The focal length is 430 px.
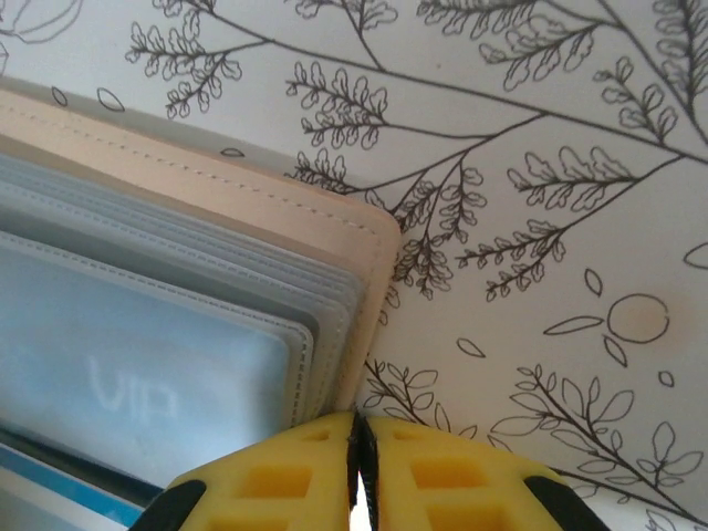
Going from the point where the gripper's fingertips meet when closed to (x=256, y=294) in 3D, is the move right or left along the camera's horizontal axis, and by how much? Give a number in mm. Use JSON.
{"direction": "left", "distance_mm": 23}

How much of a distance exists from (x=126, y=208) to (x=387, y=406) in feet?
0.23

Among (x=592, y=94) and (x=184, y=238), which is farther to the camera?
(x=184, y=238)

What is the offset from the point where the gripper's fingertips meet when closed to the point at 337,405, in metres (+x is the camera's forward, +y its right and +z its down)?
(-0.002, -0.005, -0.006)

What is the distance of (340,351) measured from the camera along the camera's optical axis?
0.289 feet

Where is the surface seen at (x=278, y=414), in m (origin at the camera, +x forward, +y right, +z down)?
(0.091, -0.017, 0.031)

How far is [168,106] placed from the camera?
8.4cm

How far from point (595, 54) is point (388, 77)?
31mm

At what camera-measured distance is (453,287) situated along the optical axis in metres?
0.08

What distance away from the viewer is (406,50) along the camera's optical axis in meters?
0.07

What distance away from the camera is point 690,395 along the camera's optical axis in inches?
2.82

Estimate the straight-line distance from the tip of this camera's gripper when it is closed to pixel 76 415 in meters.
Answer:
0.07

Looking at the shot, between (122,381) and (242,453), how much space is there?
0.04 m

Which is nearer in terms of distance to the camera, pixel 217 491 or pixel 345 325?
pixel 217 491

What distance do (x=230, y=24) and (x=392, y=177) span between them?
4.0cm

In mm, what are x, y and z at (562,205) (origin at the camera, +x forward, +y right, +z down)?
(69, 33, -10)

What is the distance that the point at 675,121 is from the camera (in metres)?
0.06

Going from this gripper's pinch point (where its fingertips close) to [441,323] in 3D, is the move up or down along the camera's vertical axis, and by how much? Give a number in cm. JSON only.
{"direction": "up", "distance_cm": 2.5}

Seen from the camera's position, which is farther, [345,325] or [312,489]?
[345,325]

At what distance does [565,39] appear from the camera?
2.49 inches

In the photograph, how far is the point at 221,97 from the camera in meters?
0.08

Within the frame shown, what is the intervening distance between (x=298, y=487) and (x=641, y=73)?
0.08 meters

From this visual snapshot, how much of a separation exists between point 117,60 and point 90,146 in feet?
0.07

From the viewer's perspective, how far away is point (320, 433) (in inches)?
3.11

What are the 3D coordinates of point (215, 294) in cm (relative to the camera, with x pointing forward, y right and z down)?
(9.5, -3.1, 0.7)
